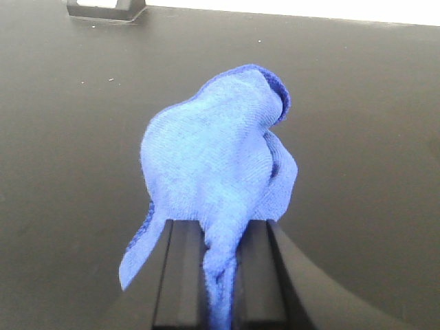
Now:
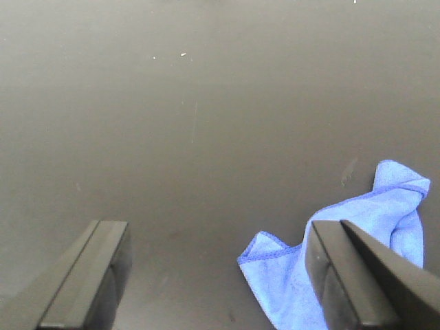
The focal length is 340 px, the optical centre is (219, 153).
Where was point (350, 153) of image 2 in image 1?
hidden
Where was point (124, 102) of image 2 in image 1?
[51, 120]
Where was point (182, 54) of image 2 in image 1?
[110, 79]
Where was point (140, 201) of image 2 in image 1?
[67, 205]
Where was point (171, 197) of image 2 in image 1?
[99, 199]
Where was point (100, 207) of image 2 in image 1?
[24, 214]
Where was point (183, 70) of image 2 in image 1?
[111, 92]
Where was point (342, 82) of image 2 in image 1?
hidden
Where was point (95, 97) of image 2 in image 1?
[21, 117]
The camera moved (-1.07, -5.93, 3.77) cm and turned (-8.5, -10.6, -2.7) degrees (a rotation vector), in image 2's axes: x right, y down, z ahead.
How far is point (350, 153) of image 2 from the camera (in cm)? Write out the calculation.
In image 1: hidden, so can't triangulate
Depth ≈ 37.6 cm
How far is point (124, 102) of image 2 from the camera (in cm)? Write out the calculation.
In image 1: (51, 120)
Lens distortion: small
With the camera's turn undone = (51, 120) rotated by (8.5, 10.6, 2.7) degrees = (123, 66)
Parallax in y = 66 − 102 = -36 px
Pixels from centre = 66 − 153 = -87 px
Depth = (focal length × move down − pixels from centre × move ahead) ÷ parallax = (340 × (-5.93) − (-87) × 3.77) ÷ (-36) = (-2016.2 − (-327.99)) ÷ (-36) = -1688.21 ÷ (-36) = 46.9 cm
